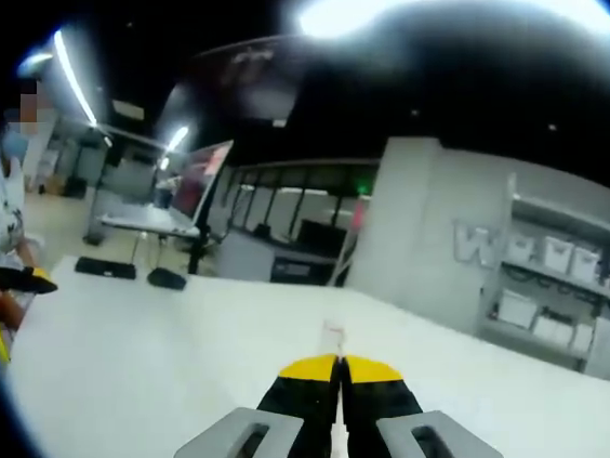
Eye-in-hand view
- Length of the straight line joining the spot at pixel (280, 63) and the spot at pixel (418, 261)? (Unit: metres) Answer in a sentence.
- A string stretched from the spot at pixel (280, 63) to the spot at pixel (418, 261) would measure 2.633 m.
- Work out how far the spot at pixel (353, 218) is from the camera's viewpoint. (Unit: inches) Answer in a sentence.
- The depth of the spot at pixel (353, 218) is 115.1 in.
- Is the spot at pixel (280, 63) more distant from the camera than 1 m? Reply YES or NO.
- NO.
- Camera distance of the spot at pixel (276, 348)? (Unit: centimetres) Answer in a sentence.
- Along the camera's viewing axis, the spot at pixel (276, 348) is 36.5 cm out.
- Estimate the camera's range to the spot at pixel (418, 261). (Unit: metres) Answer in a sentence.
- The estimated depth of the spot at pixel (418, 261) from the camera is 2.544 m.
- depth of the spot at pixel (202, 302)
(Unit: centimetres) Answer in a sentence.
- The camera sees the spot at pixel (202, 302) at a depth of 45.8 cm.
